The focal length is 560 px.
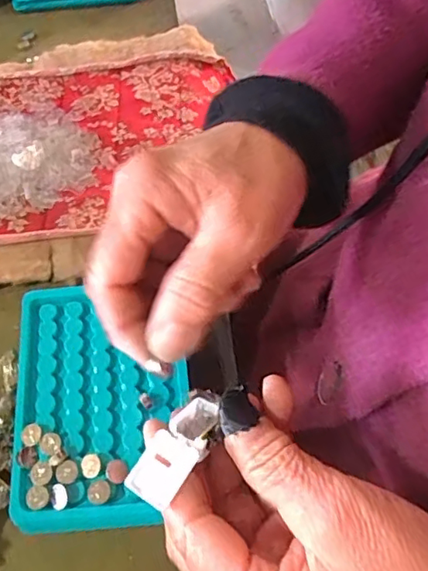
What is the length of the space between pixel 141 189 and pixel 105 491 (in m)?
0.154

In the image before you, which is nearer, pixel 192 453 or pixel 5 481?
pixel 192 453

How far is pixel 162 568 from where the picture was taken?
0.956 feet

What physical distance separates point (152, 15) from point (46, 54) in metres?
0.117

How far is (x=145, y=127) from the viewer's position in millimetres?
432

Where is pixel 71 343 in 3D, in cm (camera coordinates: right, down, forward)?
(-8.6, 3.3, 32.2)

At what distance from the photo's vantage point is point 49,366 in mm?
314

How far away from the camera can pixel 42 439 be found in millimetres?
287

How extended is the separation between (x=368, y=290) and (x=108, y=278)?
0.151 metres

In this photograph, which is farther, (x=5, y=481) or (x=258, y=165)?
(x=5, y=481)

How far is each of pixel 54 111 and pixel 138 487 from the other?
323 millimetres

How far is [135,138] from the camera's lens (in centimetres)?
42.7

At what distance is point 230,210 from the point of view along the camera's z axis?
226 mm

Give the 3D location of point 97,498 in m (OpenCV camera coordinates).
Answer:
(-0.060, 0.106, 0.279)

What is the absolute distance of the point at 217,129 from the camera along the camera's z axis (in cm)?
24.1

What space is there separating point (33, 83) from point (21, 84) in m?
0.011

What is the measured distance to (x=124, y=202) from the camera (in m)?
0.230

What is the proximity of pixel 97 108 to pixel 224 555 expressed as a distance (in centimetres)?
34.8

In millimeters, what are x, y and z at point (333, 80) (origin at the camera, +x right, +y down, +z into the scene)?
(52, -93, 257)

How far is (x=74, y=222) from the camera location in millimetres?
383
